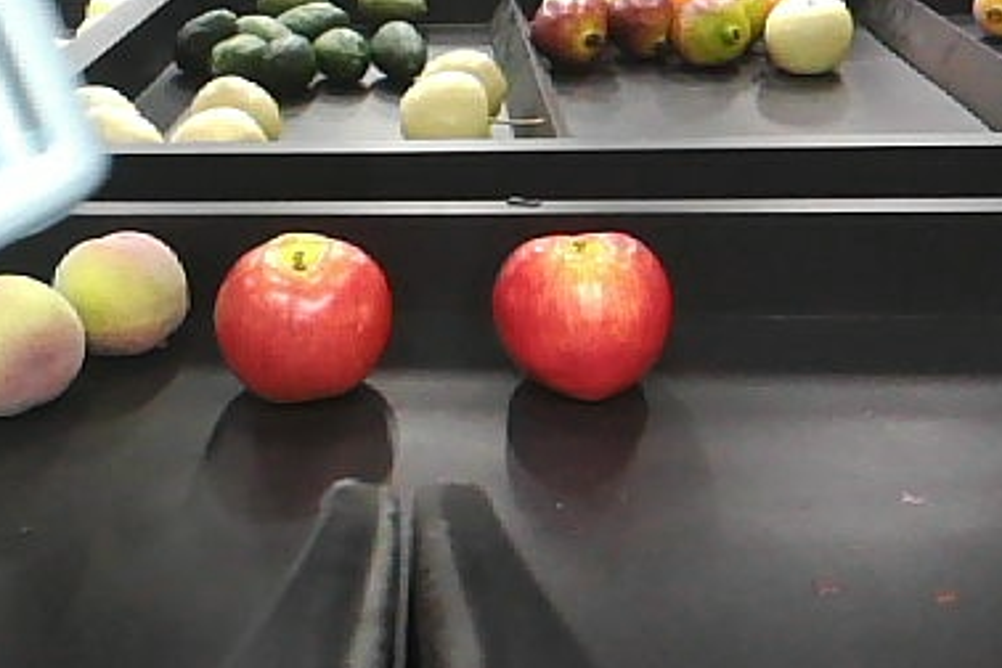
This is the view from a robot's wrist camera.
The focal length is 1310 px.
### Should the camera swing right or left to bring the red apple toward the centre of the view?
A: left B: right
A

### Trimming one side off the image so that the red apple stays in, which side goes, the right or left?
A: right B: left
A

